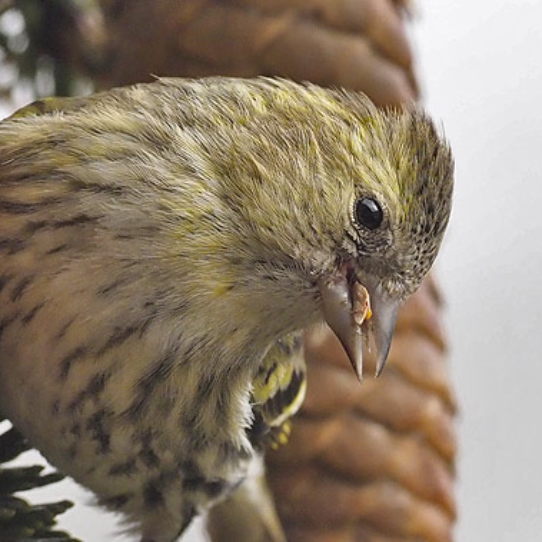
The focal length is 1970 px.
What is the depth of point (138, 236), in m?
0.264
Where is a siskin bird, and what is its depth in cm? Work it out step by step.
Pixel: (182, 275)
Opposite edges: (2, 408), (418, 112)
Apparent size = sqrt((418 - 2)**2 + (408 - 112)**2) = 511 px
Real size ~ 7.0 cm
Distance from the camera = focal length * real size / apparent size = 1970 * 7.0 / 511 = 27.0 cm
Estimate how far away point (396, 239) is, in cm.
27.0
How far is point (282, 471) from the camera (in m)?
0.303
